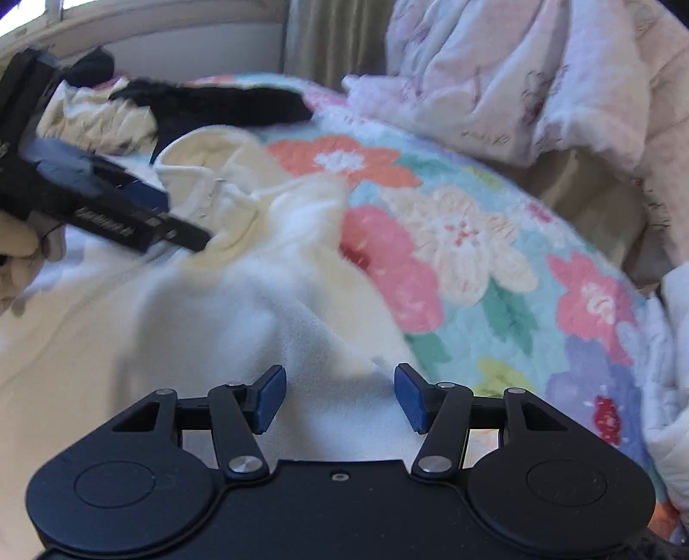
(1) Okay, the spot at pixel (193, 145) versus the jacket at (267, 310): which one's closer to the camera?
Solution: Measured from the camera, the closer of the spot at pixel (193, 145) and the jacket at (267, 310) is the jacket at (267, 310).
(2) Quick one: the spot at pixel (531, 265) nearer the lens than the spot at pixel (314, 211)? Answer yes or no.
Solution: no
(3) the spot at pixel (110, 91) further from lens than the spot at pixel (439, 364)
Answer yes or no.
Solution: yes
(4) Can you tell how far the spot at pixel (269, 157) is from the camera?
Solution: Looking through the camera, the spot at pixel (269, 157) is about 0.270 m away.
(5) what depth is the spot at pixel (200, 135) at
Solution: In camera coordinates, the spot at pixel (200, 135) has a depth of 0.243 m.
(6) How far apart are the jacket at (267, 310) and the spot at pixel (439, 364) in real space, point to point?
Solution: From the jacket at (267, 310) to the spot at pixel (439, 364) it is 0.115 m.
